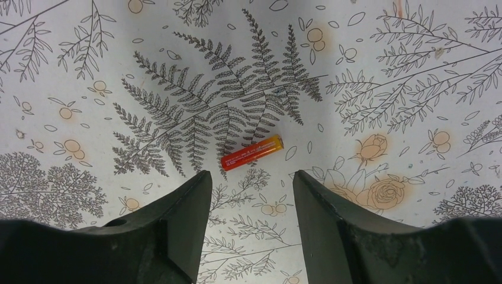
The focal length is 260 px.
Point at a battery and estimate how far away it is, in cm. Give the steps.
Pixel: (270, 145)
Opposite edges: (222, 164), (281, 140)
Apparent span = √((281 − 222)² + (164 − 140)²) = 64 px
Actual span ≈ 4.2 cm
Distance = focal length × actual span / apparent span = 260 × 4.2 / 64 = 17.1 cm
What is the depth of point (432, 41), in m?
0.15
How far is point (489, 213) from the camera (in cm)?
18.9
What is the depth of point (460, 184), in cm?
18.1
